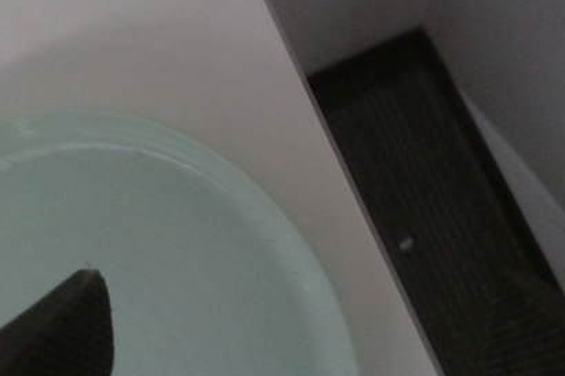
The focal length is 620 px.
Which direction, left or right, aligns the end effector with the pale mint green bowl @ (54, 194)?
Hmm, left.
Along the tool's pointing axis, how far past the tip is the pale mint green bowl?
Looks like 0.102 m.
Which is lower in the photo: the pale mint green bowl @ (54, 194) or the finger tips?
In the photo, the finger tips appear lower than the pale mint green bowl @ (54, 194).
